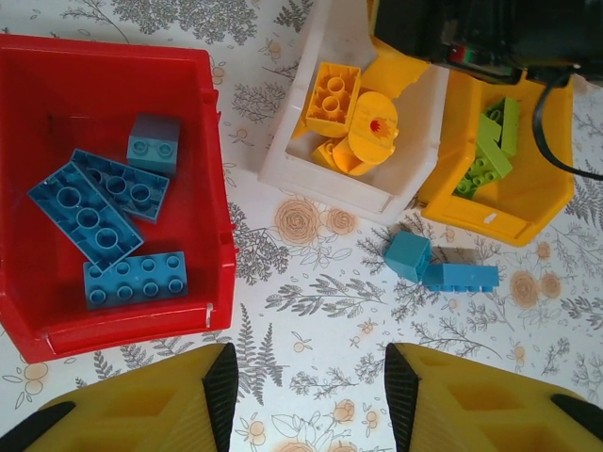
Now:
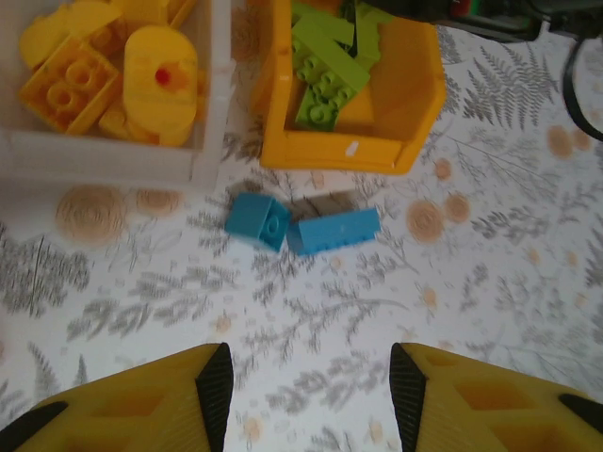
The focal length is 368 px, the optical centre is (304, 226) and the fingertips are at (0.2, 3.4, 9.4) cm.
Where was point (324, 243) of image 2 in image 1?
[456, 285]
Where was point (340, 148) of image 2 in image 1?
[481, 215]
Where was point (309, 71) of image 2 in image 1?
[474, 155]
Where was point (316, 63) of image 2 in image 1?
[475, 150]
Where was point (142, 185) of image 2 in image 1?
[348, 209]
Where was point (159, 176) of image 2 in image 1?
[361, 206]
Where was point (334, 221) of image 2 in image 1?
[468, 269]
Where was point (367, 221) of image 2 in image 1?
[490, 276]
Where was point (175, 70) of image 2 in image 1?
[383, 123]
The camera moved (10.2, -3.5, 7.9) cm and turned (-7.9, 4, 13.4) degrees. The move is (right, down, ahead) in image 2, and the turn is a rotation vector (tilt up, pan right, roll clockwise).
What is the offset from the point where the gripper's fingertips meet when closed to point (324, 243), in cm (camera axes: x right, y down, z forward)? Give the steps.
Match in image 1: (456, 285)
Lens distortion: small
Corrected for the turn = (456, 285) rotated by (7.9, -4, -13.4) degrees = (429, 201)
Shift in x = 429 - 324 = 105 px
Pixels from centre = 429 - 304 = 125 px
Depth = (focal length × move right - pixels from centre × move ahead) / shift = (368 × 10.2 - 125 × 7.9) / 105 = (3753.6 - 987.5) / 105 = 2766.1 / 105 = 26.3 cm
Right of the camera = (x - centre x) × depth / focal length = (324 - 304) × 26.3 / 368 = 1.4 cm
Down from the camera = (y - centre y) × depth / focal length = (243 - 226) × 26.3 / 368 = 1.2 cm
From the fingertips = (right, down, depth) - fingertips = (1.4, 1.2, 26.3) - (0.2, 3.4, 9.4) = (1.2, -2.2, 16.9) cm
Would the fingertips close on that exact spot? no
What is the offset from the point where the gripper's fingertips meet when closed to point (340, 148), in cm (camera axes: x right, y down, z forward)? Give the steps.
Match in image 1: (481, 215)
Lens distortion: small
Corrected for the turn = (481, 215) rotated by (7.9, -4, -13.4) degrees = (441, 128)
Shift in x = 441 - 340 = 101 px
Pixels from centre = 441 - 304 = 137 px
Depth = (focal length × move right - pixels from centre × move ahead) / shift = (368 × 10.2 - 137 × 7.9) / 101 = (3753.6 - 1082.3) / 101 = 2671.3 / 101 = 26.4 cm
Right of the camera = (x - centre x) × depth / focal length = (340 - 304) × 26.4 / 368 = 2.6 cm
Down from the camera = (y - centre y) × depth / focal length = (148 - 226) × 26.4 / 368 = -5.6 cm
From the fingertips = (right, down, depth) - fingertips = (2.6, -5.6, 26.4) - (0.2, 3.4, 9.4) = (2.4, -9.0, 17.0) cm
Would the fingertips close on that exact spot? no
